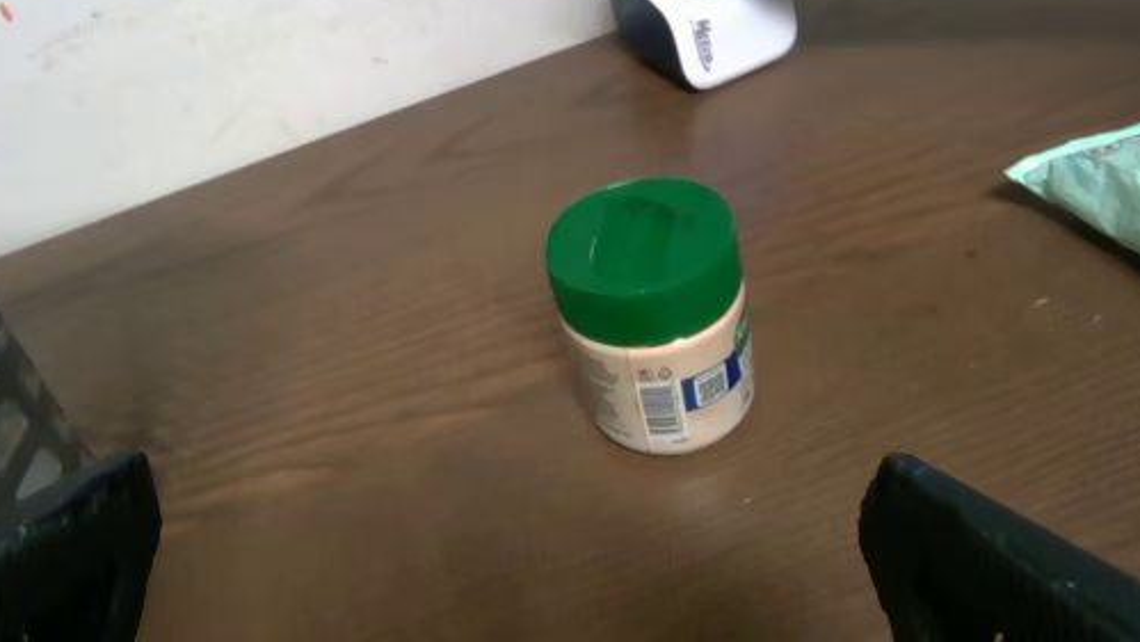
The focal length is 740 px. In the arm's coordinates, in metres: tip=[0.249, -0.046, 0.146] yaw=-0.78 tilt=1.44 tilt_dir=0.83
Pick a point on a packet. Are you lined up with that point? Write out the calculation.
Packet: pixel (1134, 177)
Going straight down, the gripper lands: below the picture
Offset right in the picture: about 0.217 m
Offset up in the picture: about 0.182 m
Picture right, in the arm's axes = (cos(yaw), sin(yaw)) = (cos(-0.78), sin(-0.78)) = (0.711, -0.703)
Picture up, in the arm's axes = (-sin(yaw), cos(yaw)) = (0.703, 0.711)
Move = offset right * picture right + offset up * picture up = 0.217 * (0.711, -0.703) + 0.182 * (0.703, 0.711) = (0.282, -0.023) m
Target = tip + move = (0.249, -0.046) + (0.282, -0.023) = (0.531, -0.069) m
Distance to move = sqrt(0.282^2 + (-0.023)^2) = 0.283 m
Lined up (within 0.02 m)? 0.283 >= 0.02, so no
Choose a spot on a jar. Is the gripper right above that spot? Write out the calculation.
Jar: pixel (643, 254)
Going straight down, the gripper lands: below the picture
Offset right in the picture: about 0.029 m
Offset up in the picture: about 0.140 m
Picture right, in the arm's axes = (cos(yaw), sin(yaw)) = (cos(-0.78), sin(-0.78)) = (0.711, -0.703)
Picture up, in the arm's axes = (-sin(yaw), cos(yaw)) = (0.703, 0.711)
Move = offset right * picture right + offset up * picture up = 0.029 * (0.711, -0.703) + 0.140 * (0.703, 0.711) = (0.119, 0.079) m
Target = tip + move = (0.249, -0.046) + (0.119, 0.079) = (0.368, 0.033) m
Distance to move = sqrt(0.119^2 + 0.079^2) = 0.143 m
Lined up (within 0.02 m)? 0.143 >= 0.02, so no
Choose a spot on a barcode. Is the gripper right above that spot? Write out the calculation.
Barcode: pixel (659, 394)
Going straight down, the gripper lands: below the picture
Offset right in the picture: about 0.024 m
Offset up in the picture: about 0.121 m
Picture right, in the arm's axes = (cos(yaw), sin(yaw)) = (cos(-0.78), sin(-0.78)) = (0.711, -0.703)
Picture up, in the arm's axes = (-sin(yaw), cos(yaw)) = (0.703, 0.711)
Move = offset right * picture right + offset up * picture up = 0.024 * (0.711, -0.703) + 0.121 * (0.703, 0.711) = (0.102, 0.069) m
Target = tip + move = (0.249, -0.046) + (0.102, 0.069) = (0.351, 0.023) m
Distance to move = sqrt(0.102^2 + 0.069^2) = 0.123 m
Lined up (within 0.02 m)? 0.123 >= 0.02, so no
